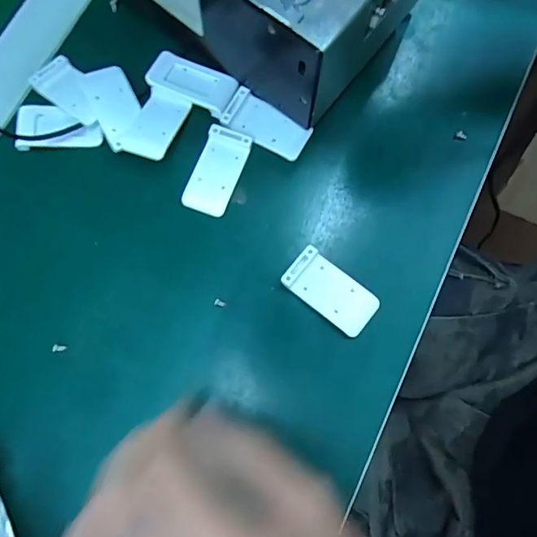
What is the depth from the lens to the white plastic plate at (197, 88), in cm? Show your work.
Edges: (152, 64), (230, 101)
Physical size across the line of sight ≈ 5.6 cm
Size in pixels = √((230 - 152)² + (101 - 64)²) = 86 px
Focal length ≈ 460 px
Distance = focal length × physical size / size in pixels = 460 × 5.6 / 86 = 30.0 cm
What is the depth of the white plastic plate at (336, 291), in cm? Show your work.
Edges: (293, 261), (369, 321)
Physical size across the line of sight ≈ 5.7 cm
Size in pixels = √((369 - 293)² + (321 - 261)²) = 97 px
Distance = focal length × physical size / size in pixels = 460 × 5.7 / 97 = 27.0 cm
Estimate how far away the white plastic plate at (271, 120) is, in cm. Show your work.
Edges: (228, 102), (303, 148)
Physical size across the line of sight ≈ 5.7 cm
Size in pixels = √((303 - 228)² + (148 - 102)²) = 88 px
Distance = focal length × physical size / size in pixels = 460 × 5.7 / 88 = 29.8 cm
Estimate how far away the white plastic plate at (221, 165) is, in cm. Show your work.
Edges: (233, 131), (199, 212)
Physical size across the line of sight ≈ 5.5 cm
Size in pixels = √((233 - 199)² + (212 - 131)²) = 88 px
Distance = focal length × physical size / size in pixels = 460 × 5.5 / 88 = 28.8 cm
